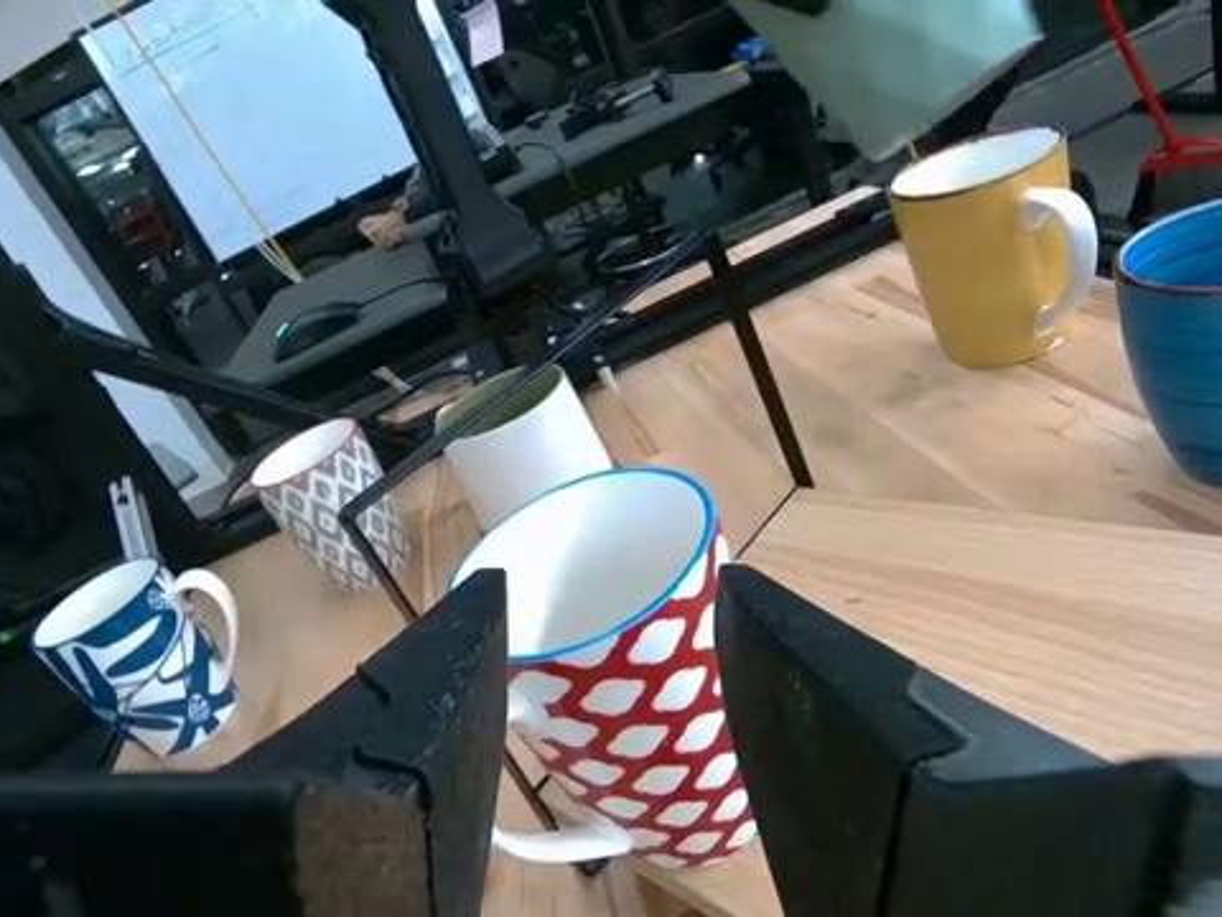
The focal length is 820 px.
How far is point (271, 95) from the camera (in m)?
2.651
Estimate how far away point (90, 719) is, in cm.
114.4
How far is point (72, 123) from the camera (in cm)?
291.4
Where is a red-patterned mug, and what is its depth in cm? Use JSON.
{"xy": [612, 546], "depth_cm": 26.7}
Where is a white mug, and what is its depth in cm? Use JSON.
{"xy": [533, 447], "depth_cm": 51.3}
